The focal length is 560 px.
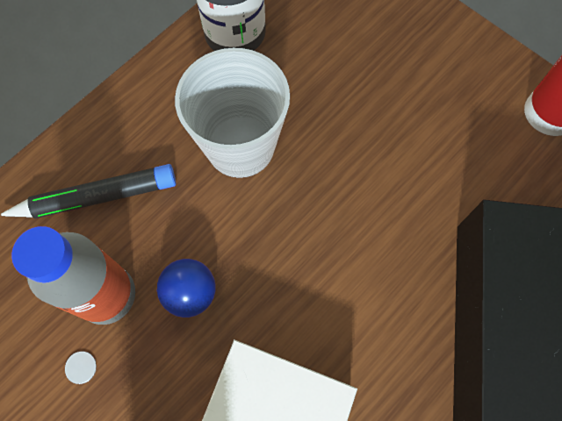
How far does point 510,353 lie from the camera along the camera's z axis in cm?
35.4

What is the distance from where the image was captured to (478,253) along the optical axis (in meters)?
0.387

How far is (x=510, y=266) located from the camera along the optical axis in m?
0.373

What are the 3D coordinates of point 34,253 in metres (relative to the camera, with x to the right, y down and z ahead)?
(-0.139, 0.024, 0.312)

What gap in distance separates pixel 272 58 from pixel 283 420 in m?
0.305

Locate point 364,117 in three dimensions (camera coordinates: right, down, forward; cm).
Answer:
(7.1, -7.9, 48.1)

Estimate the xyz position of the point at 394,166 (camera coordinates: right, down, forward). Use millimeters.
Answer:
(93, -36, 466)

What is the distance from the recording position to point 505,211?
0.385 m

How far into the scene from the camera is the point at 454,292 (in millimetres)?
431

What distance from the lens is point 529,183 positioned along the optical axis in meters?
0.460

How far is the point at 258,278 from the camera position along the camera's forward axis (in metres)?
0.435

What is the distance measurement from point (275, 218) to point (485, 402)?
199 mm

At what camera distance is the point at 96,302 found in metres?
0.364

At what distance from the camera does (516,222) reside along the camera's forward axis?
38.3cm

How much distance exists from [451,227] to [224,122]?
0.204 meters

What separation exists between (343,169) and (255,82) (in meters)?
0.102

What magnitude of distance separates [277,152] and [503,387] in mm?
242
